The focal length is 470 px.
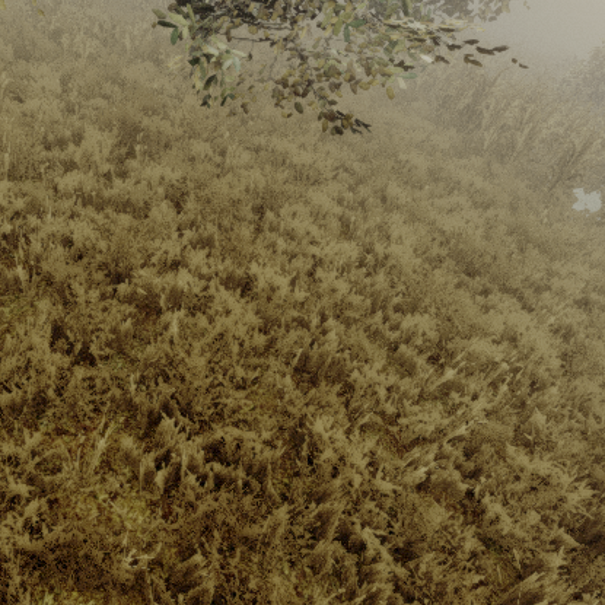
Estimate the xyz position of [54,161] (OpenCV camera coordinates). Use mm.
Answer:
(-3315, -1893, 5745)

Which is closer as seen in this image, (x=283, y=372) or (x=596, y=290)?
(x=283, y=372)

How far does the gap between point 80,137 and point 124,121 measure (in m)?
0.74

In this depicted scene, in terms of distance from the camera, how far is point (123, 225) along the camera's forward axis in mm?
4398

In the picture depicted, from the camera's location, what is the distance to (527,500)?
12.9ft

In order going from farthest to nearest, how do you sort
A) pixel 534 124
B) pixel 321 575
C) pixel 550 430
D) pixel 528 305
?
1. pixel 534 124
2. pixel 528 305
3. pixel 550 430
4. pixel 321 575

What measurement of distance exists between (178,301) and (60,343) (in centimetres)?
146

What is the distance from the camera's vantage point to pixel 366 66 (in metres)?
6.00

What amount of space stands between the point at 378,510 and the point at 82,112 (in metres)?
7.25

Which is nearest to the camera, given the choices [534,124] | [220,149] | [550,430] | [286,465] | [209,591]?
[209,591]

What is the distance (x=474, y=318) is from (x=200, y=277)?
10.8 feet

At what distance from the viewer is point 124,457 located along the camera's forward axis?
10.6 feet

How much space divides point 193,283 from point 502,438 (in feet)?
10.1

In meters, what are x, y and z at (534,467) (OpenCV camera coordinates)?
(1.72, 1.23, 3.89)

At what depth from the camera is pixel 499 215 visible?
8742 mm

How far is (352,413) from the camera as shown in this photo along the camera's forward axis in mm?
4294

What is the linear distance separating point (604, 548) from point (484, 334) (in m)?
2.15

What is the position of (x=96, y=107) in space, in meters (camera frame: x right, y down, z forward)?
(-3.51, -3.34, 7.39)

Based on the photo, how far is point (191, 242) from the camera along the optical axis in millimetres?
5401

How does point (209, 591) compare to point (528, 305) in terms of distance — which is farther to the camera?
point (528, 305)

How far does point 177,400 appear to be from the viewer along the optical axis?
12.1ft

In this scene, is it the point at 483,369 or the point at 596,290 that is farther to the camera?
the point at 596,290

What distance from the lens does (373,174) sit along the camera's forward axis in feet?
27.8
